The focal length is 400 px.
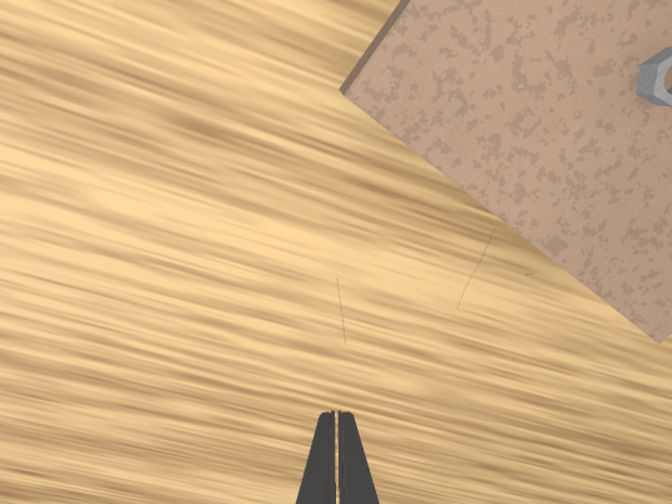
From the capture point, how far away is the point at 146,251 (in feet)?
0.618

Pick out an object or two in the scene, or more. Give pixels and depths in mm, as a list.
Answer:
- box (567, 109): 108 mm

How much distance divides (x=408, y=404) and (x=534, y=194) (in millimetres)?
151

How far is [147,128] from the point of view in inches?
6.54

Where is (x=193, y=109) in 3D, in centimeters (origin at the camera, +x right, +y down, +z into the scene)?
(-5.8, -5.8, 16.3)

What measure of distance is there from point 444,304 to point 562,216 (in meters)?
0.091

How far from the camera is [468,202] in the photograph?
0.181 m

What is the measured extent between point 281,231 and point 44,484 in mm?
216

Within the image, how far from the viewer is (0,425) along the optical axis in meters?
0.229

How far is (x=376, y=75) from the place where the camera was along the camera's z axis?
0.104 metres

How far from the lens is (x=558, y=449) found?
245 mm

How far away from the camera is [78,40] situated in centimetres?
15.3

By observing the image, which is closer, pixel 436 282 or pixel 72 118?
pixel 72 118

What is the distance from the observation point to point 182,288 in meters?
0.197

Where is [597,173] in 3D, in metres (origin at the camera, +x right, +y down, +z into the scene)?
(0.077, -0.023, 0.116)

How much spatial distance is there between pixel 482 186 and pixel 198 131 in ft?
0.380
